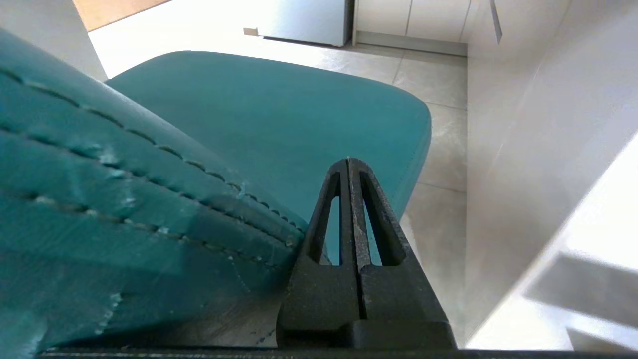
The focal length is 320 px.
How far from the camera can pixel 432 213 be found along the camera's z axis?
1005mm

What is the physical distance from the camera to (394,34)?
6.274 feet

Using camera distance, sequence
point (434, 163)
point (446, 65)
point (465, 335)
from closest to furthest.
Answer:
point (465, 335), point (434, 163), point (446, 65)

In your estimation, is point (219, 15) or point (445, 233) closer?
point (445, 233)

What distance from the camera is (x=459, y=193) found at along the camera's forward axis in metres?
1.065

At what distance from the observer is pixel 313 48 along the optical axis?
1926mm

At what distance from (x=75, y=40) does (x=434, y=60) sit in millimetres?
1677

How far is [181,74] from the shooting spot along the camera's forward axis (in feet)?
1.282

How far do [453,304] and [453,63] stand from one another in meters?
1.454

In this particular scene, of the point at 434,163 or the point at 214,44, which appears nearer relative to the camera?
the point at 434,163

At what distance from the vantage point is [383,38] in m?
1.940

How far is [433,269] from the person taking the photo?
85.7cm

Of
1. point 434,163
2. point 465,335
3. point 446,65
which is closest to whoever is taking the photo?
point 465,335

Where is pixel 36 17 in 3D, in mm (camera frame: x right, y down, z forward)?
(-874, -506, 977)

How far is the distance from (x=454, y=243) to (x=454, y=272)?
3.93 inches

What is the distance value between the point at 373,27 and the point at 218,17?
115.8 cm

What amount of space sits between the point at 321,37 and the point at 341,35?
136mm

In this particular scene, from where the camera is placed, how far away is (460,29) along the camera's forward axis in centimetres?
176.1

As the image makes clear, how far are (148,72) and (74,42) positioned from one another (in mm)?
1004

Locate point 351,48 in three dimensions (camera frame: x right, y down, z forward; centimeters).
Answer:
(18.1, -80.9, 193.1)

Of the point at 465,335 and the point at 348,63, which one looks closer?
the point at 465,335

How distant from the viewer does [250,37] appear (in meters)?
2.031

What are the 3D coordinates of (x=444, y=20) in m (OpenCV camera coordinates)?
(0.684, -0.896, 1.761)
